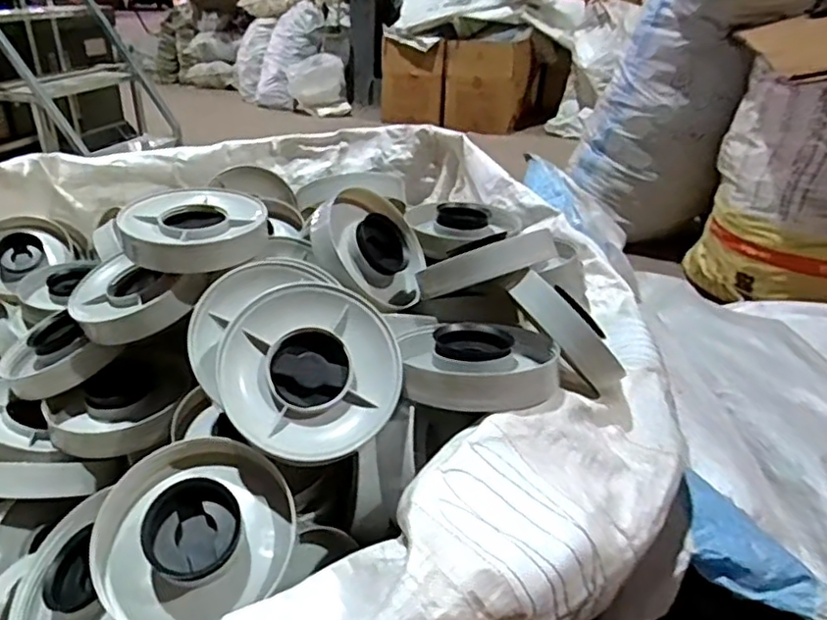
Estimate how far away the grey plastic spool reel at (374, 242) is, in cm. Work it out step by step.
Endpoints: (317, 206), (420, 296)
Physical span ≈ 16.1 cm
Apparent span = √((420 − 317)² + (296 − 206)²) = 137 px
Focal length ≈ 610 px
Depth = focal length × physical span ÷ apparent span = 610 × 16.1 ÷ 137 = 71.7 cm
